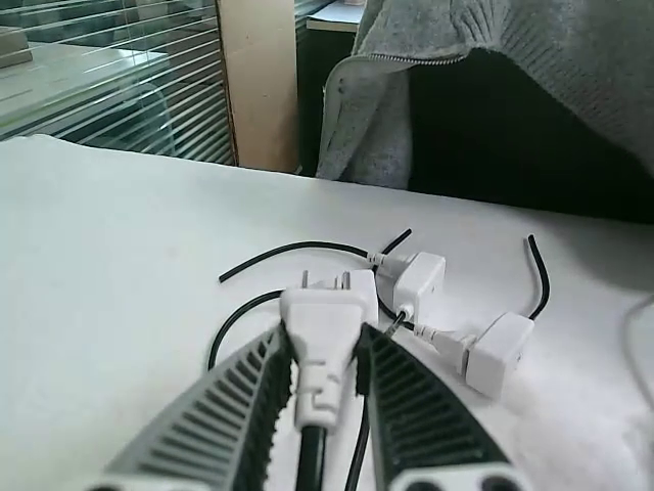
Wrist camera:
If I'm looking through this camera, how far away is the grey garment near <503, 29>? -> 35.3 cm
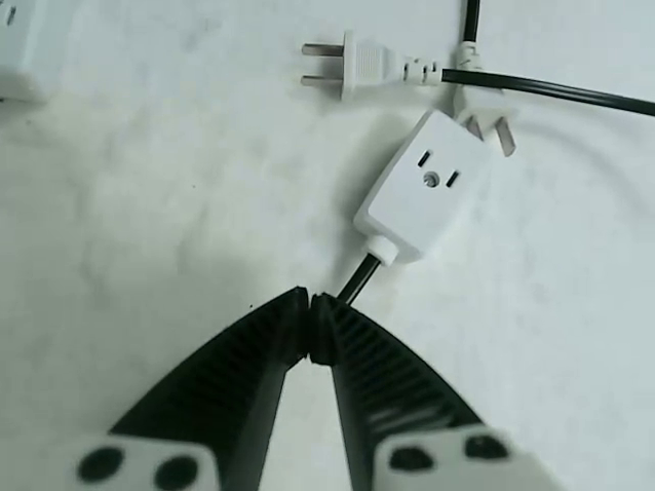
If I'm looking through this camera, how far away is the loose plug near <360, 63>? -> 17.8 cm
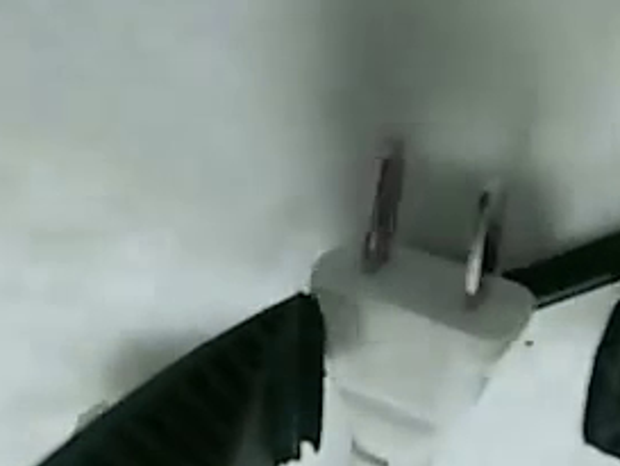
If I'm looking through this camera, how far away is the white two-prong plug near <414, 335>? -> 13.0 cm
